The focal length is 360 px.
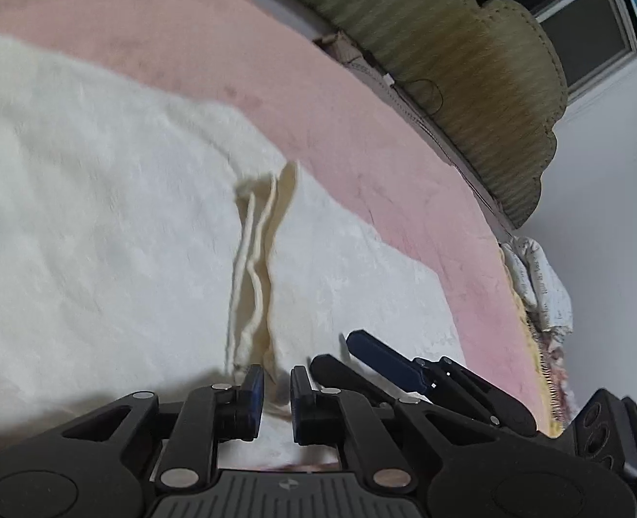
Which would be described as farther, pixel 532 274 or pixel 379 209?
pixel 532 274

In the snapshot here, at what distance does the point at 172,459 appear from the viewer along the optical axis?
0.201 ft

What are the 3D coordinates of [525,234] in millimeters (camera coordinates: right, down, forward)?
(1341, -180, 2052)

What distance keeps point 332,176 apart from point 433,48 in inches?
50.93

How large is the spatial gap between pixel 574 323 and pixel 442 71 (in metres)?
1.498

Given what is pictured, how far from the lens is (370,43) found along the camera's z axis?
1265 mm

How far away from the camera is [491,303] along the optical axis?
61.3 centimetres

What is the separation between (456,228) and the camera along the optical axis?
65.5 cm

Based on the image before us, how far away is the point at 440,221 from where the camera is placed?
1.933 feet

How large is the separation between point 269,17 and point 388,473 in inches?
27.47

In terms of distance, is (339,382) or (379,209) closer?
(339,382)

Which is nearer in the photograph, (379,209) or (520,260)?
(379,209)

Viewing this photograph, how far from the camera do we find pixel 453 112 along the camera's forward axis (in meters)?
1.504

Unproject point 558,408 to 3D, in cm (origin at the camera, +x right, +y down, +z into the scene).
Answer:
(76.8, 44.1, 86.9)

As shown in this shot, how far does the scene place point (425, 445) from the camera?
7.2cm

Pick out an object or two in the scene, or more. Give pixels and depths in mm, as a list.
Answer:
- green scalloped headboard (462, 84): 1392 mm

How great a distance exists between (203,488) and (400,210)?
45.0 centimetres

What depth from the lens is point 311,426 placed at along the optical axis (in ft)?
0.314
